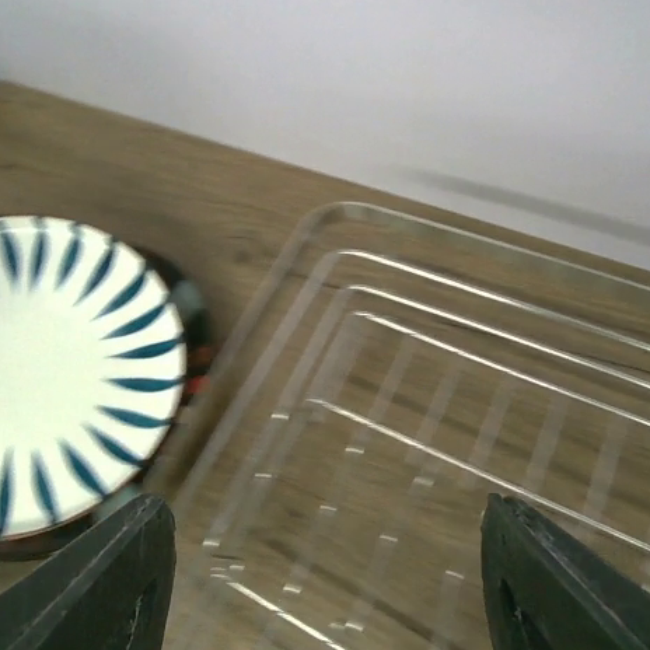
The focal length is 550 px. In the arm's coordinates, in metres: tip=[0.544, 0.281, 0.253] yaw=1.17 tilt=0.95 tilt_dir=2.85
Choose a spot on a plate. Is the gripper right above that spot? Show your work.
Plate: at (31, 345)
Going straight down, the gripper lands at: (395, 598)
Gap right in the picture ≈ -0.231 m
Gap up in the picture ≈ 0.151 m
Picture right, in the arm's axes = (cos(yaw), sin(yaw)) = (cos(1.17), sin(1.17)) = (0.390, 0.921)
Picture up, in the arm's axes = (-sin(yaw), cos(yaw)) = (-0.921, 0.390)
Move = gap right * picture right + gap up * picture up = -0.231 * (0.390, 0.921) + 0.151 * (-0.921, 0.390) = (-0.229, -0.154) m
New position = tip + move = (0.544, 0.281) + (-0.229, -0.154) = (0.315, 0.127) m
Distance to move = sqrt((-0.229)^2 + (-0.154)^2) = 0.276 m
Lined up (within 0.02 m)? 0.276 >= 0.02, so no
